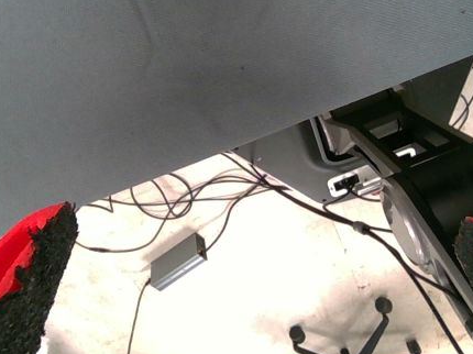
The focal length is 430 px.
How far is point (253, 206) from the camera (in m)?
1.436
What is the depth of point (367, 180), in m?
0.998
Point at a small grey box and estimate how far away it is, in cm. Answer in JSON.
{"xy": [177, 258], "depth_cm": 144.4}
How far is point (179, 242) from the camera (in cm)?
146.9
